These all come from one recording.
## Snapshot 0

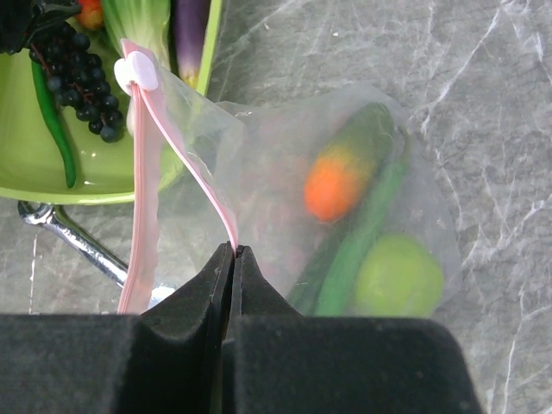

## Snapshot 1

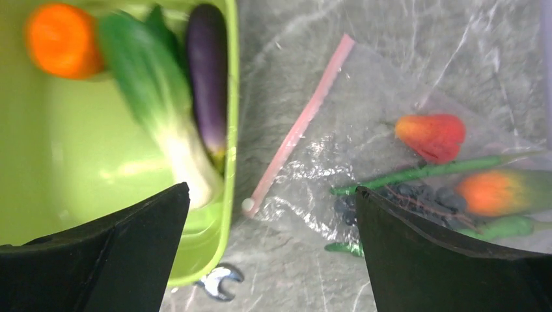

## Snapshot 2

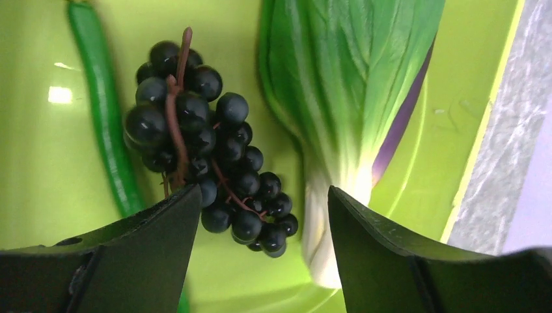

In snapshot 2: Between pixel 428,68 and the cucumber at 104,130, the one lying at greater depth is pixel 428,68.
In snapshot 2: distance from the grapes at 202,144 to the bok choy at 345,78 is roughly 8.0 centimetres
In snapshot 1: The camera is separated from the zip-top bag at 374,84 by 36.9 centimetres.
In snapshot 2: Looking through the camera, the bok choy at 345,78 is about 14.7 centimetres away.
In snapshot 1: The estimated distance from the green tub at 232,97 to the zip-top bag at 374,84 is 19.3 centimetres.
